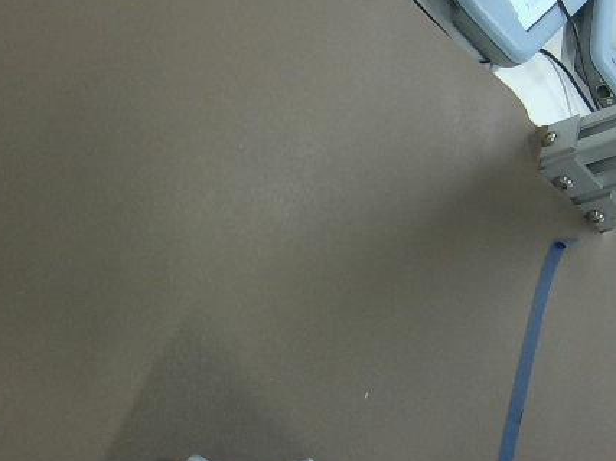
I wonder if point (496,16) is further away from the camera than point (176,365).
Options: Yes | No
Yes
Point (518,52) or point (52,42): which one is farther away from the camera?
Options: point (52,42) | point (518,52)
point (518,52)
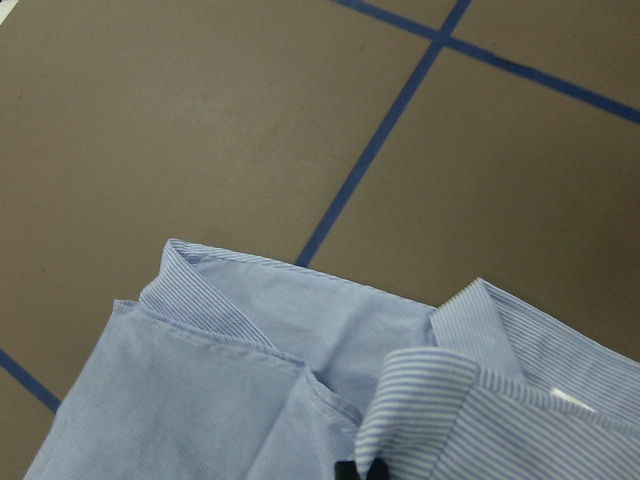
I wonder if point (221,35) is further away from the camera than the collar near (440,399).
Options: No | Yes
Yes
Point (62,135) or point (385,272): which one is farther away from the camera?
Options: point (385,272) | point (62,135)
point (62,135)
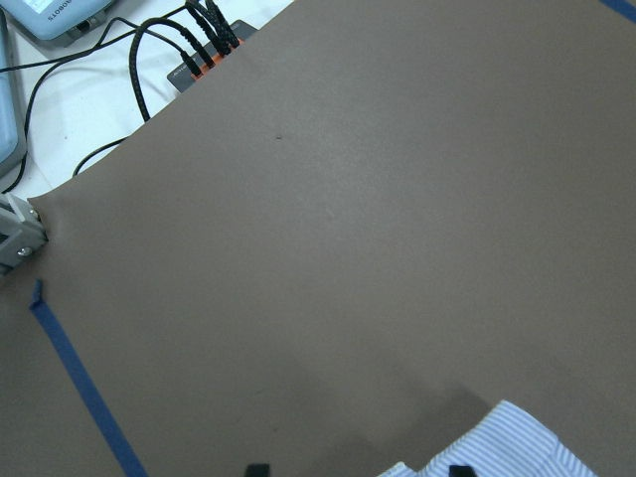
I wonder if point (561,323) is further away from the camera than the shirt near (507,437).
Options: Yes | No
Yes
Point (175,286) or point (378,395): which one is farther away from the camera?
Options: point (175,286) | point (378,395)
point (175,286)
